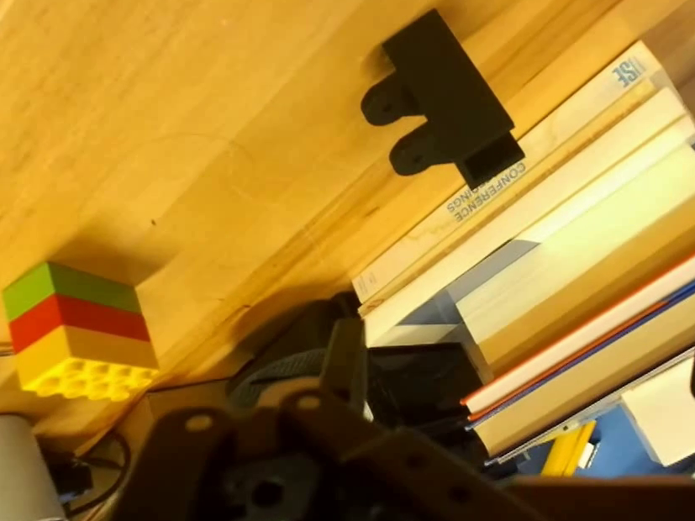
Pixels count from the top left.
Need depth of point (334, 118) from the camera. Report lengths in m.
0.334 m
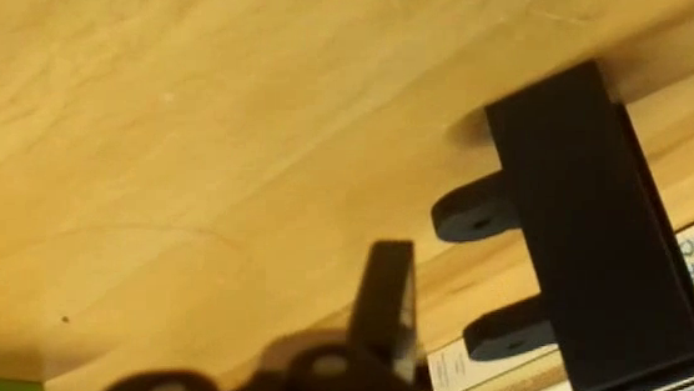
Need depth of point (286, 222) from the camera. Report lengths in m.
0.278 m
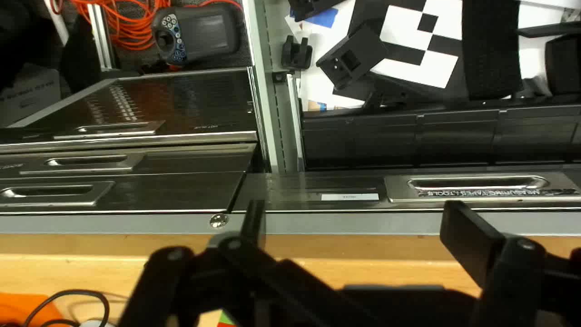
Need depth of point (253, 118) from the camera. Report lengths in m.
0.615 m
